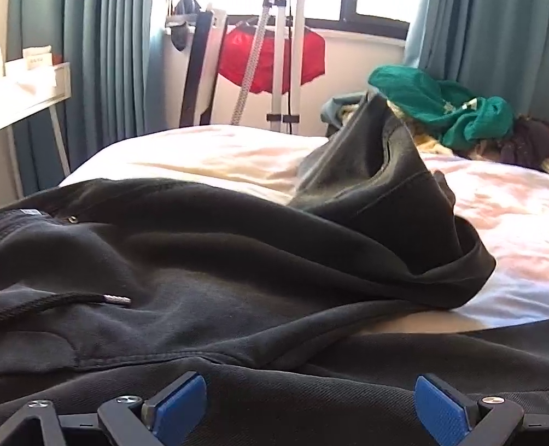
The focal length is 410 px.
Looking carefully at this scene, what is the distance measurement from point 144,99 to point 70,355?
1609 millimetres

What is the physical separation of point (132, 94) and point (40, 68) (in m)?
0.440

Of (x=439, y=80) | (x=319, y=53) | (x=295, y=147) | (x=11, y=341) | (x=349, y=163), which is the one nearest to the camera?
(x=11, y=341)

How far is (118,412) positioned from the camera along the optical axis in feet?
0.280

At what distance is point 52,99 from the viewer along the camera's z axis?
4.739 feet

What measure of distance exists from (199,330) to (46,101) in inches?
61.43

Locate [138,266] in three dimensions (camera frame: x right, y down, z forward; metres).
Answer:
(-0.114, 0.034, 0.325)

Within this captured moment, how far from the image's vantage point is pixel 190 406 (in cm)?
11.5

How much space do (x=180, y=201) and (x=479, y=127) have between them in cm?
126.0

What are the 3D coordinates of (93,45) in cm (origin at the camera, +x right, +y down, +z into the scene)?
(-81.2, -81.5, 156.4)

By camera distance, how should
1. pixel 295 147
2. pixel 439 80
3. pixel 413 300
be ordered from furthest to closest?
pixel 439 80
pixel 295 147
pixel 413 300

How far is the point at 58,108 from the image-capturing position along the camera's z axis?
1629mm

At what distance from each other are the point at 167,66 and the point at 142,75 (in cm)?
14.1

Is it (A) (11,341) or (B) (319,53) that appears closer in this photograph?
(A) (11,341)

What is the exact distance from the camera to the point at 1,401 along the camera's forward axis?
0.600ft

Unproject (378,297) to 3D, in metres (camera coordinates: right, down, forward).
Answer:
(0.085, 0.060, 0.319)

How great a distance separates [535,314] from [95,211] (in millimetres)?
434

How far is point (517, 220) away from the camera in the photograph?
0.520m

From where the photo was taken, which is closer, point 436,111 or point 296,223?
point 296,223

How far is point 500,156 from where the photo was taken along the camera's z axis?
4.125ft

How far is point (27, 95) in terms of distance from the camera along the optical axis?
4.168 ft

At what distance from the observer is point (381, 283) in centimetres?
32.1

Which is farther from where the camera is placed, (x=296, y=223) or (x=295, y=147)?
(x=295, y=147)
